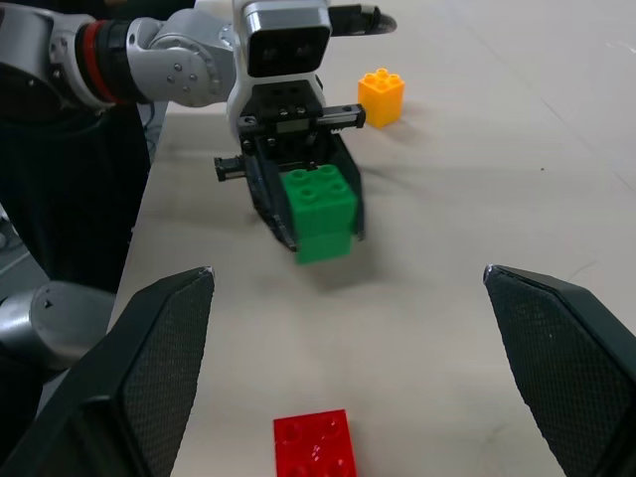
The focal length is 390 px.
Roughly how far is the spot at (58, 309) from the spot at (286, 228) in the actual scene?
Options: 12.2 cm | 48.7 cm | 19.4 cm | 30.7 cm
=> 30.7 cm
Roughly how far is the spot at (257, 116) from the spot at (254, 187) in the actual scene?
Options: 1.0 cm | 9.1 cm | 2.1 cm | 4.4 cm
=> 4.4 cm
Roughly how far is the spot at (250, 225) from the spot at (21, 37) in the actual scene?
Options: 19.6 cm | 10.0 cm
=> 19.6 cm
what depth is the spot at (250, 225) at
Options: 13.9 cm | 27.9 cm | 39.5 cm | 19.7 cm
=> 27.9 cm
